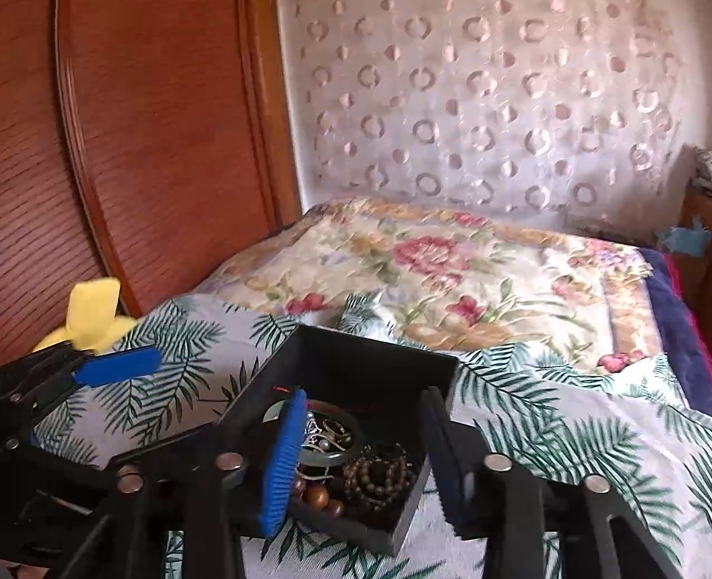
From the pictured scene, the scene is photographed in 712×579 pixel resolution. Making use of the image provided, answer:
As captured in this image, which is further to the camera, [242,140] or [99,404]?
[242,140]

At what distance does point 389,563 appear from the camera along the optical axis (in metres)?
0.15

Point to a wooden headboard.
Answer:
[88, 132]

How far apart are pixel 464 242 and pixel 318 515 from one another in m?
1.08

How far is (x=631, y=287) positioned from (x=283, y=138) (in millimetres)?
2053

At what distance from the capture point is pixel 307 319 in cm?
80.4

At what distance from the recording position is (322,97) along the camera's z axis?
192.0 centimetres

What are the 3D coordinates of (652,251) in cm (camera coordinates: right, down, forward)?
(113.2, -17.0, 93.5)

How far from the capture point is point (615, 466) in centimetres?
17.2

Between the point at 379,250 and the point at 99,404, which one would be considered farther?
the point at 379,250

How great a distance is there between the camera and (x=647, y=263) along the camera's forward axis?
88.4cm

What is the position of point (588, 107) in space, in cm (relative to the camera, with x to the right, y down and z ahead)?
(119.2, -97.6, 128.5)

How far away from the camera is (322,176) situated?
2228 millimetres

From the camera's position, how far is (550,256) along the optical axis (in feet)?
3.27

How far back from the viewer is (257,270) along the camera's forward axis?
3.154 ft

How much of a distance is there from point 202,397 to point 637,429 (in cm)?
38.3

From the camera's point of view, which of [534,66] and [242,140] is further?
[534,66]

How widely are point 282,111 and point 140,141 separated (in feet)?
4.68
